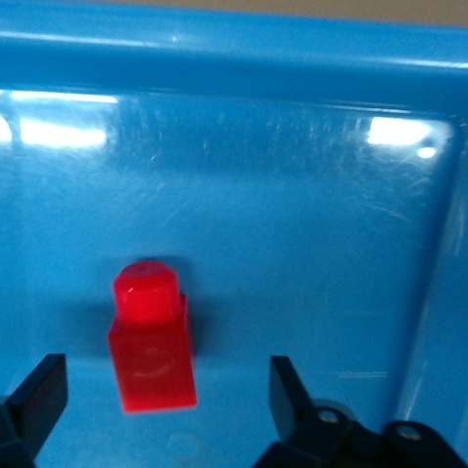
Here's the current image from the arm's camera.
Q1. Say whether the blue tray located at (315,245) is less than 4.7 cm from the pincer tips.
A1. nope

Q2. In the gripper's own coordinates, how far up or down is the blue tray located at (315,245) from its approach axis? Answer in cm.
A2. 6 cm up

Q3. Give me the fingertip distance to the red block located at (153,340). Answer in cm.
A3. 3 cm

